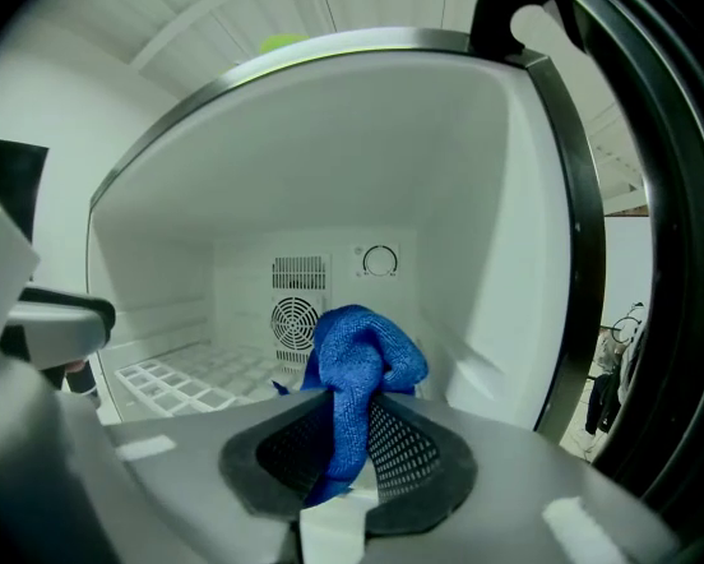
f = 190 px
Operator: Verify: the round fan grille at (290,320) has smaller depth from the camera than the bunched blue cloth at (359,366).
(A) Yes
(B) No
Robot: (B)
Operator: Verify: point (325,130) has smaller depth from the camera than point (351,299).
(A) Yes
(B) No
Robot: (A)
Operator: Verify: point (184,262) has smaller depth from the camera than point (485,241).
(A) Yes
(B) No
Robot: (B)
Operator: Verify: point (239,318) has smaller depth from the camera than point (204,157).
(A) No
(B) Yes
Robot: (A)
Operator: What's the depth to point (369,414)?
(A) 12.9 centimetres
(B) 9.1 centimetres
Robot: (B)
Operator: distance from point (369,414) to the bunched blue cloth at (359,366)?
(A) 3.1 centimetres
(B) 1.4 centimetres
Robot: (A)
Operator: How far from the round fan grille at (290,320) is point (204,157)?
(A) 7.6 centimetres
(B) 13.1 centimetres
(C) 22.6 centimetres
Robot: (C)
